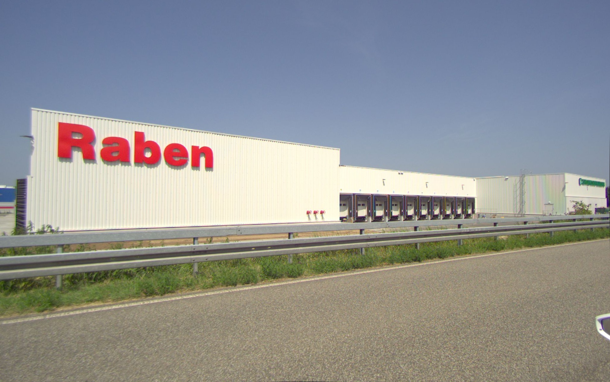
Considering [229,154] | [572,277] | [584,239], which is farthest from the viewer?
[229,154]

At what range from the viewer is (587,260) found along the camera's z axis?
297 inches

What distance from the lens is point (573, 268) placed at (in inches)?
264

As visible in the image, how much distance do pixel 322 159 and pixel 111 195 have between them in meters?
18.9

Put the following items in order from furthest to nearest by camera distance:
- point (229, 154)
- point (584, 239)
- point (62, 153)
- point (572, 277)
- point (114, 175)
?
point (229, 154)
point (114, 175)
point (62, 153)
point (584, 239)
point (572, 277)

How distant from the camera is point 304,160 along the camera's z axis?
31.1m

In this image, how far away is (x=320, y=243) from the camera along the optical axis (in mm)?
6885

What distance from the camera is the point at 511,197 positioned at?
6404cm

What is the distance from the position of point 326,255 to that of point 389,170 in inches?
1933

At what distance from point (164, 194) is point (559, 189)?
66344 millimetres

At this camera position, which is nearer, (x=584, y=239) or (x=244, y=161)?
(x=584, y=239)

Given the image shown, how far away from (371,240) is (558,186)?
67137 mm

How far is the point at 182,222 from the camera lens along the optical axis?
80.2ft

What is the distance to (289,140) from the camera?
1182 inches

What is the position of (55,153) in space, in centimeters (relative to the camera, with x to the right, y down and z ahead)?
(-1606, -246, 1998)

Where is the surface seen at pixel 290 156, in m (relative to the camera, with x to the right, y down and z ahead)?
(-1.60, -3.38, 30.13)

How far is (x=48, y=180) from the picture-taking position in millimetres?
19860

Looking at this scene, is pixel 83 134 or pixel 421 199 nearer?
pixel 83 134

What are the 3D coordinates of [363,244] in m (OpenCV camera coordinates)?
(1.34, 1.16, 7.43)

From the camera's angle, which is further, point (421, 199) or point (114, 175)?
point (421, 199)

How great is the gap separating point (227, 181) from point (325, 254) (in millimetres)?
19267

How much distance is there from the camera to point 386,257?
7327 millimetres

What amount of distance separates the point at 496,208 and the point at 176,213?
215ft
